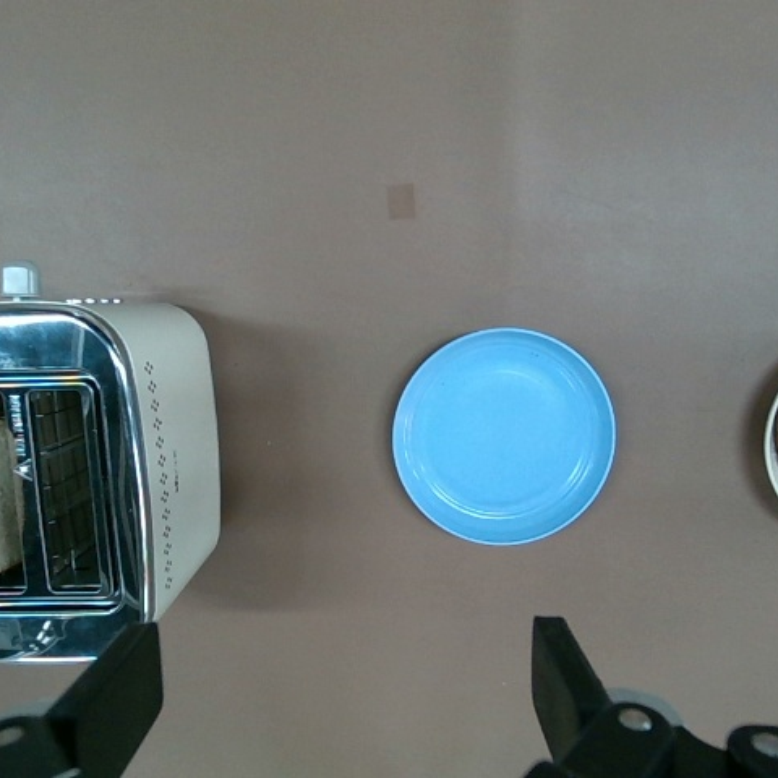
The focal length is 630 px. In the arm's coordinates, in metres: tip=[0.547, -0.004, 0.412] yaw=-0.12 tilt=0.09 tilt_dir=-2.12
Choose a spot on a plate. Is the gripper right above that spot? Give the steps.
Plate: pixel (503, 425)
Spot straight below the gripper: (396, 387)
Gap right in the picture ~ 0.097 m
Gap up in the picture ~ -0.036 m
Picture right, in the arm's axes = (cos(yaw), sin(yaw)) = (cos(-0.12), sin(-0.12)) = (0.993, -0.120)
Picture up, in the arm's axes = (-sin(yaw), cos(yaw)) = (0.120, 0.993)
Move = gap right * picture right + gap up * picture up = 0.097 * (0.993, -0.120) + (-0.036) * (0.120, 0.993) = (0.092, -0.047) m
Goal = tip + move = (0.547, -0.004) + (0.092, -0.047) = (0.639, -0.051) m
Length of the move = sqrt(0.092**2 + (-0.047)**2) = 0.103 m
Lined up (within 0.02 m)? 0.103 >= 0.02, so no
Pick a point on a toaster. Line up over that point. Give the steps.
Toaster: pixel (99, 384)
Spot straight below the gripper: (396, 387)
Gap right in the picture ~ -0.184 m
Gap up in the picture ~ 0.033 m
Picture right, in the arm's axes = (cos(yaw), sin(yaw)) = (cos(-0.12), sin(-0.12)) = (0.993, -0.120)
Picture up, in the arm's axes = (-sin(yaw), cos(yaw)) = (0.120, 0.993)
Move = gap right * picture right + gap up * picture up = -0.184 * (0.993, -0.120) + 0.033 * (0.120, 0.993) = (-0.179, 0.055) m
Goal = tip + move = (0.547, -0.004) + (-0.179, 0.055) = (0.368, 0.051) m
Length of the move = sqrt((-0.179)**2 + 0.055**2) = 0.187 m
Lined up already (within 0.02 m)? 0.187 >= 0.02, so no
